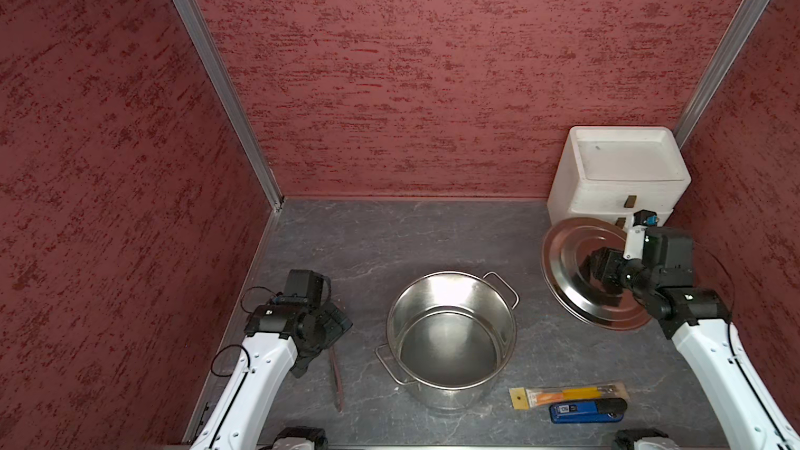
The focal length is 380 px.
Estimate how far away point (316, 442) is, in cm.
65.6
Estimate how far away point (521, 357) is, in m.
0.91
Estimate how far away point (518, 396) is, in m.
0.84
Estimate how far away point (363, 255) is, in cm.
109.5
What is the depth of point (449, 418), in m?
0.82
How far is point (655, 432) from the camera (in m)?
0.68
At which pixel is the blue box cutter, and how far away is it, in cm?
(596, 410), 78.7 cm
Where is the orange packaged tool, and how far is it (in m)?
(522, 399), 0.835 m
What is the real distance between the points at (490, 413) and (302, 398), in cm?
41.3
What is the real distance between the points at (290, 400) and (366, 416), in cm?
17.5
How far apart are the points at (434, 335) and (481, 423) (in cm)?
22.4
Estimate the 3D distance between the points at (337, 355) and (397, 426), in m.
0.22
